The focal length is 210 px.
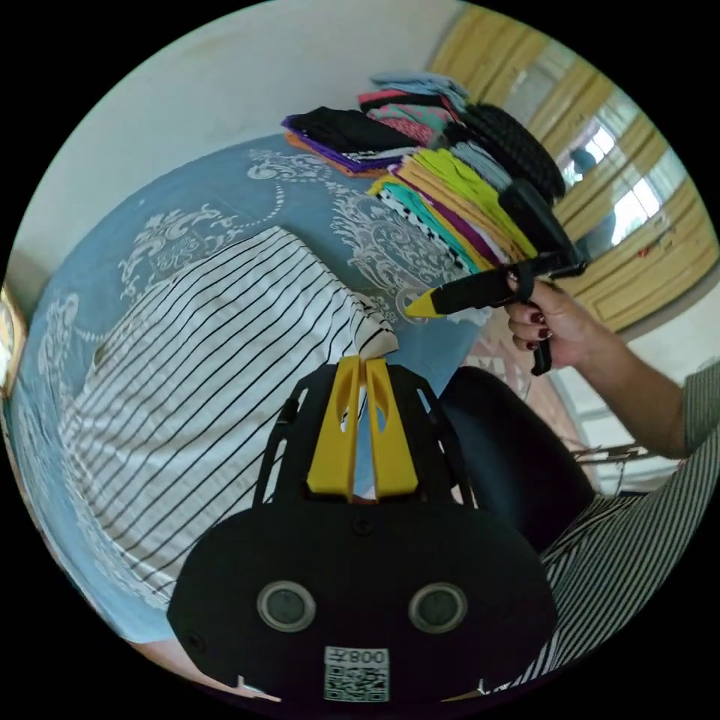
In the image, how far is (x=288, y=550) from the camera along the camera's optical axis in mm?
40

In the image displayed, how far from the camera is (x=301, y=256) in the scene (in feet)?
1.257

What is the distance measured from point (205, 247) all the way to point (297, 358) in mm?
352

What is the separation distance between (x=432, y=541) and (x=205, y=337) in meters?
0.391

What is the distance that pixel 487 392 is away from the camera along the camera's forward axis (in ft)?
1.186

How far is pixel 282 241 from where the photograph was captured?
15.07 inches

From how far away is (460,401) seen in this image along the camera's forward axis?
0.390 m

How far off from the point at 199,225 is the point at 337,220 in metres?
0.367

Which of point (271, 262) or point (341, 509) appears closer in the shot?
point (341, 509)

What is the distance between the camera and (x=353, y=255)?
43.6 cm

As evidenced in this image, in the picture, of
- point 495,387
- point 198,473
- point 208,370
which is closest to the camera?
point 198,473

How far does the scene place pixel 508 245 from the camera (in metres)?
0.383

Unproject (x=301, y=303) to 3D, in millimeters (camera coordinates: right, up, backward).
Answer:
(-109, 113, -357)

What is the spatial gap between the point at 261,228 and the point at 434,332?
1.528 ft

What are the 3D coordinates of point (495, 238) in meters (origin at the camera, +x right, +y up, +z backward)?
(0.318, 0.309, -0.393)

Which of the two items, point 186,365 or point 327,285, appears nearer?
point 186,365

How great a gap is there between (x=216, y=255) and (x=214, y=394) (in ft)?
0.938

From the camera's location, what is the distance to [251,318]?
12.91 inches

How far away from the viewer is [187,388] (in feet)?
0.868

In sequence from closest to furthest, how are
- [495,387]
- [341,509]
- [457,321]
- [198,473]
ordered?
1. [341,509]
2. [198,473]
3. [495,387]
4. [457,321]

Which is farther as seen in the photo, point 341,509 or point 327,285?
point 327,285

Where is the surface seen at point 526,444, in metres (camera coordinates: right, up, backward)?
(0.280, -0.133, -0.283)

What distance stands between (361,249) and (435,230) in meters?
0.234
